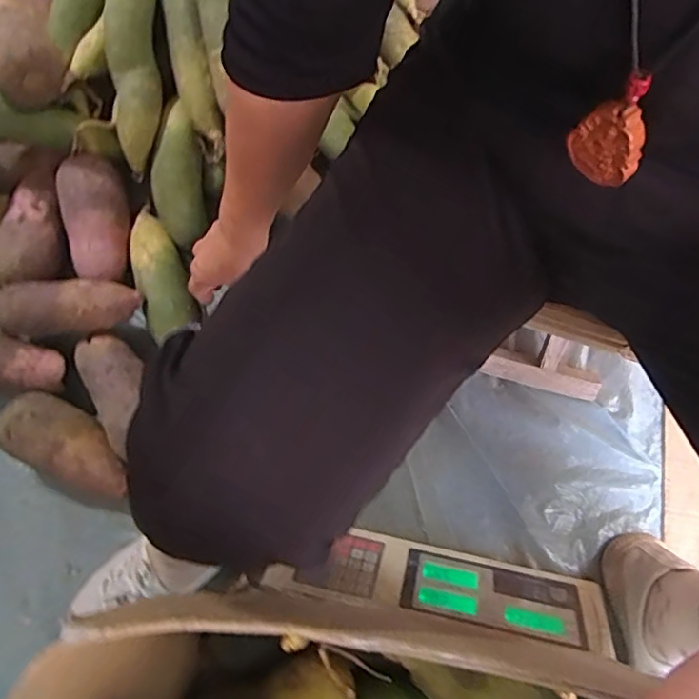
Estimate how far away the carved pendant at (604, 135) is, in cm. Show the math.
Opposite edges: (568, 157), (652, 77)
Actual size ≈ 5.3 cm
Apparent size = sqrt((652 - 568)^2 + (157 - 77)^2) = 116 px
Focal length ≈ 540 px
Depth = focal length * actual size / apparent size = 540 * 5.3 / 116 = 24.7 cm
